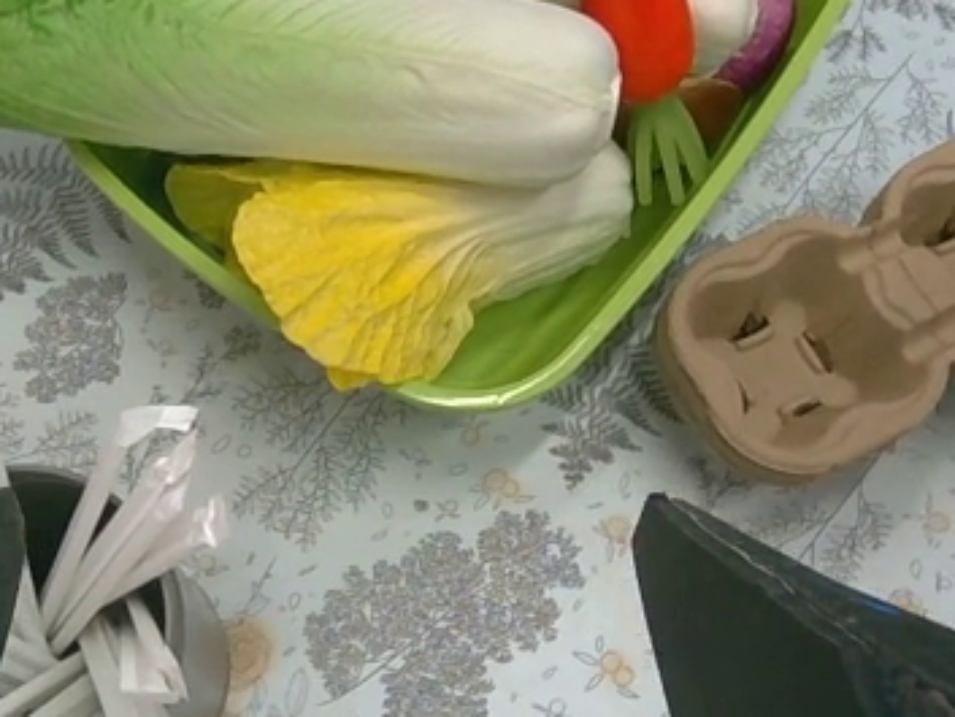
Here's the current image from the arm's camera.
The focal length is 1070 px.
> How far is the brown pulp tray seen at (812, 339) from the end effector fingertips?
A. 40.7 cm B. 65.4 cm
A
